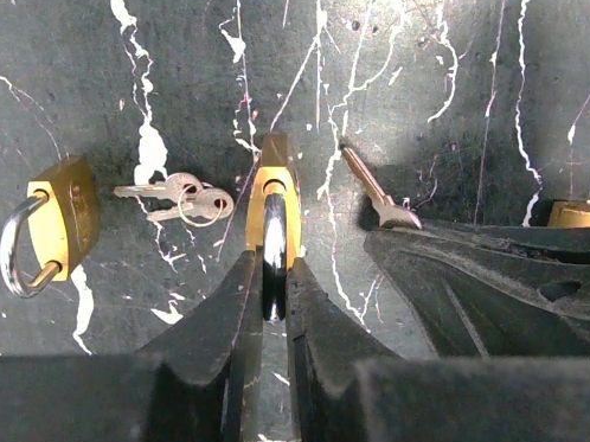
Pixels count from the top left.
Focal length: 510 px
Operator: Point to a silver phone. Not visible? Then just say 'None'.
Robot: None
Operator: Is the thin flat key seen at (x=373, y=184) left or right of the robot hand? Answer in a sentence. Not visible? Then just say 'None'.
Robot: To center on the thin flat key seen at (x=373, y=184), the arm must translate right.
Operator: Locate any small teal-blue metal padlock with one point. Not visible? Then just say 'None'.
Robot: None
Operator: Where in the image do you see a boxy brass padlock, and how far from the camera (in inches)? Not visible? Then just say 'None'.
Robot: (x=275, y=189), 6.1 inches
